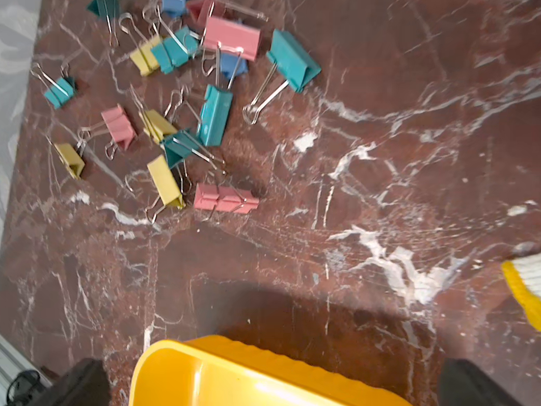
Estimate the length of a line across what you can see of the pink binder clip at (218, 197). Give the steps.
True size ≈ 5.6 cm
Edge pixels: (195, 195), (258, 203)
Size in pixels = √((258 − 195)² + (203 − 195)²) = 64 px
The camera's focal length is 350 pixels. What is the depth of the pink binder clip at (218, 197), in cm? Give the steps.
Distance from the camera = focal length × true size ÷ size in pixels = 350 × 5.6 ÷ 64 = 30.6 cm
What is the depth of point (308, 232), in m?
0.294
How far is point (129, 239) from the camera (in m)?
0.418
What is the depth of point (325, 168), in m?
0.291
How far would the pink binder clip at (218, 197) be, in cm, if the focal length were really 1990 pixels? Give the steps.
Distance from the camera = focal length × true size ÷ size in pixels = 1990 × 5.6 ÷ 64 = 174.1 cm
